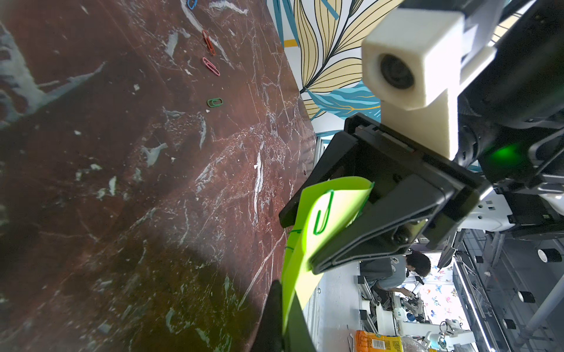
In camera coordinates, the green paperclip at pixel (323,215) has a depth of 10 cm.
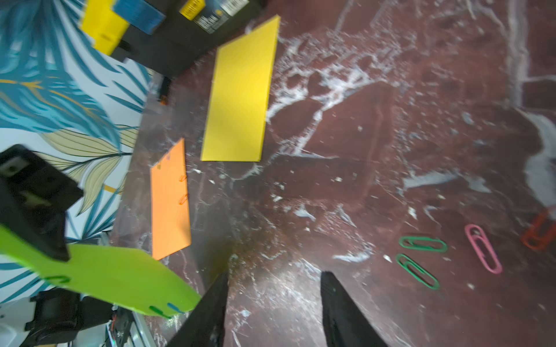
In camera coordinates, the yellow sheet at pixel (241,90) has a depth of 32 cm.
